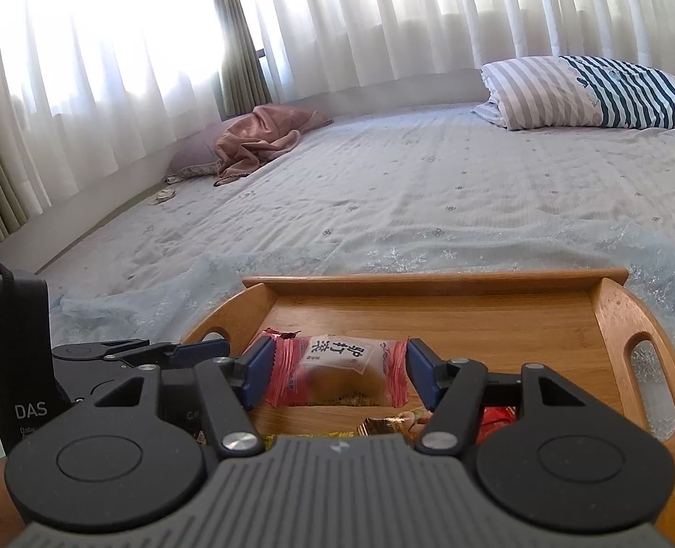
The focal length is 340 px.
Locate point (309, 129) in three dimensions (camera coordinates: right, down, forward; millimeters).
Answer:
(-117, -587, 1311)

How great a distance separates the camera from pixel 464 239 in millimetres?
355

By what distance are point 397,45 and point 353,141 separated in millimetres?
649

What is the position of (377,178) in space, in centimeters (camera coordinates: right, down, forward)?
(7.4, -17.6, 61.7)

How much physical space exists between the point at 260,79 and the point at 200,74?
0.990 ft

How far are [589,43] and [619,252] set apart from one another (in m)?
1.32

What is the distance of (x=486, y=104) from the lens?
40.10 inches

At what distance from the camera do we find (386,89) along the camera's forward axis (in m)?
1.33

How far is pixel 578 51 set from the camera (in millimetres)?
892

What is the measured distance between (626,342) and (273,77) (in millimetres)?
1666

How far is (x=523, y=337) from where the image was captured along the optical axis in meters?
0.22

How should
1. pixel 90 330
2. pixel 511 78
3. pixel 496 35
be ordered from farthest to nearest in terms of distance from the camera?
pixel 496 35 → pixel 511 78 → pixel 90 330

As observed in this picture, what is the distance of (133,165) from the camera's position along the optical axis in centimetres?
101.6

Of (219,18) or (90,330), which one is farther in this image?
(219,18)

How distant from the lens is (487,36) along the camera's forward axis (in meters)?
1.03

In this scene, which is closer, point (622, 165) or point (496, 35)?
point (622, 165)

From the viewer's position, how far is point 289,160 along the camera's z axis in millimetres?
922

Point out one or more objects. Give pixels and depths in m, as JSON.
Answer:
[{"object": "pink cake packet", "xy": [341, 372], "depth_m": 0.130}]
